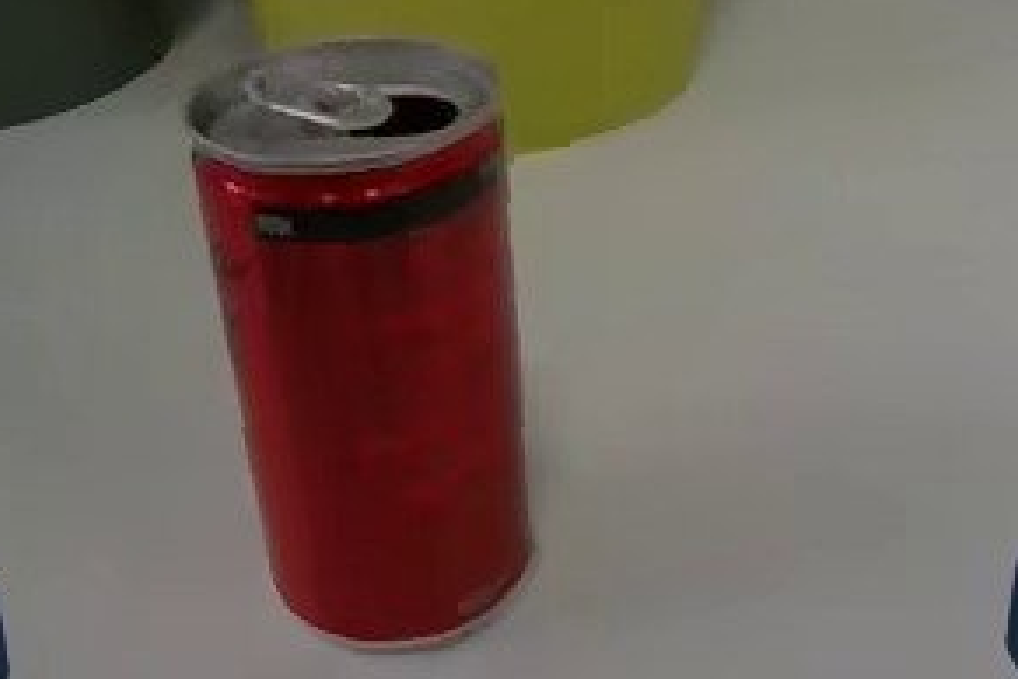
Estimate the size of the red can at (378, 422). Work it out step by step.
True span ≈ 10.9 cm
Edge pixels: (336, 45), (403, 646)
Span in pixels = √((403 - 336)² + (646 - 45)²) = 605 px
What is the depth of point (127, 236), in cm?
41.1
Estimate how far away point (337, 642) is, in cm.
25.9
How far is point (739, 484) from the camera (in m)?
0.293
